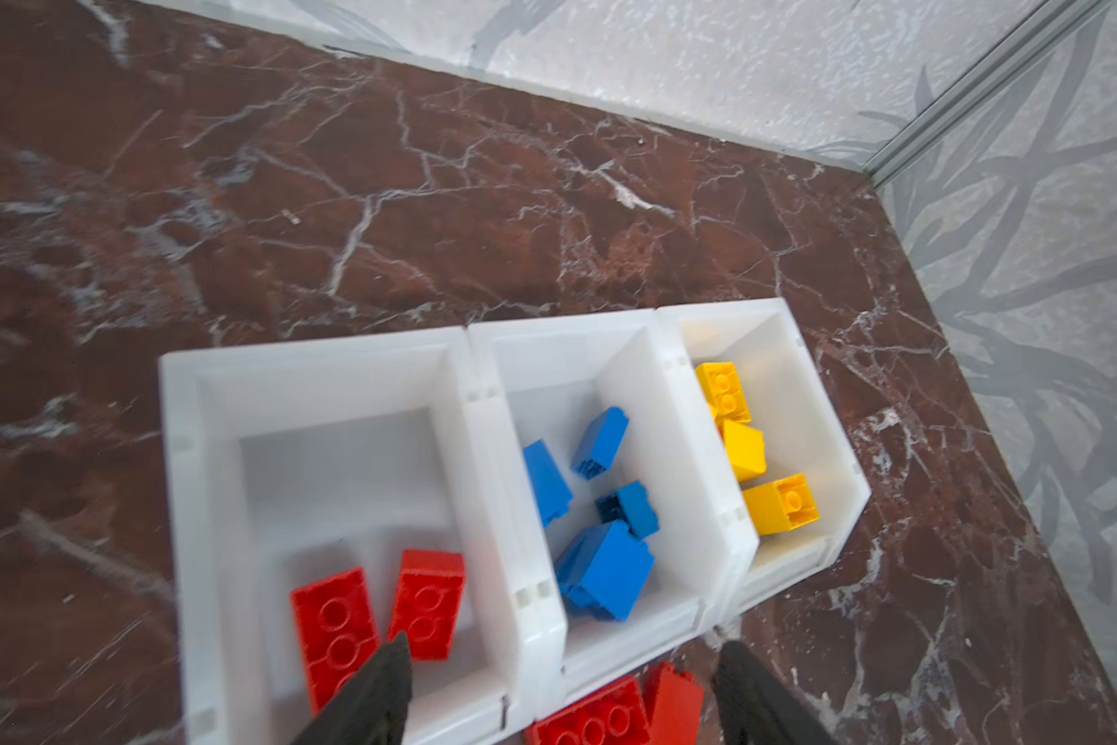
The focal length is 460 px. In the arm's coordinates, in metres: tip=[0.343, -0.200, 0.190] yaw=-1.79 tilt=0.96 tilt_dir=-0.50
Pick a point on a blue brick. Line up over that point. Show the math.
Blue brick: pixel (554, 494)
Where the gripper would land: (437, 650)
Offset right in the image ≈ 0.054 m
Offset up in the image ≈ 0.075 m
Image right, in the arm's axes = (cos(yaw), sin(yaw)) = (cos(-1.79), sin(-1.79)) = (-0.217, -0.976)
Image up, in the arm's axes = (-sin(yaw), cos(yaw)) = (0.976, -0.217)
Move = offset right × image right + offset up × image up = 0.054 × (-0.217, -0.976) + 0.075 × (0.976, -0.217) = (0.061, -0.069) m
New position = tip + move = (0.343, -0.200) + (0.061, -0.069) = (0.404, -0.269) m
Length of the move = √(0.061² + (-0.069)²) = 0.092 m
Lined up to begin with (within 0.02 m)? 0.092 ≥ 0.02, so no
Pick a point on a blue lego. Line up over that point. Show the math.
Blue lego: pixel (598, 446)
Where the gripper would land: (437, 650)
Offset right in the image ≈ 0.084 m
Offset up in the image ≈ 0.106 m
Image right, in the arm's axes = (cos(yaw), sin(yaw)) = (cos(-1.79), sin(-1.79)) = (-0.217, -0.976)
Image up, in the arm's axes = (-sin(yaw), cos(yaw)) = (0.976, -0.217)
Move = offset right × image right + offset up × image up = 0.084 × (-0.217, -0.976) + 0.106 × (0.976, -0.217) = (0.085, -0.105) m
New position = tip + move = (0.343, -0.200) + (0.085, -0.105) = (0.428, -0.305) m
Length of the move = √(0.085² + (-0.105)²) = 0.135 m
Lined up to begin with (within 0.02 m)? 0.135 ≥ 0.02, so no
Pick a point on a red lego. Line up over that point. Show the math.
Red lego: pixel (594, 733)
Where the gripper would land: (437, 650)
Offset right in the image ≈ 0.085 m
Offset up in the image ≈ -0.038 m
Image right, in the arm's axes = (cos(yaw), sin(yaw)) = (cos(-1.79), sin(-1.79)) = (-0.217, -0.976)
Image up, in the arm's axes = (-sin(yaw), cos(yaw)) = (0.976, -0.217)
Move = offset right × image right + offset up × image up = 0.085 × (-0.217, -0.976) + (-0.038) × (0.976, -0.217) = (-0.056, -0.075) m
New position = tip + move = (0.343, -0.200) + (-0.056, -0.075) = (0.287, -0.275) m
Length of the move = √((-0.056)² + (-0.075)²) = 0.094 m
Lined up to begin with (within 0.02 m)? 0.094 ≥ 0.02, so no
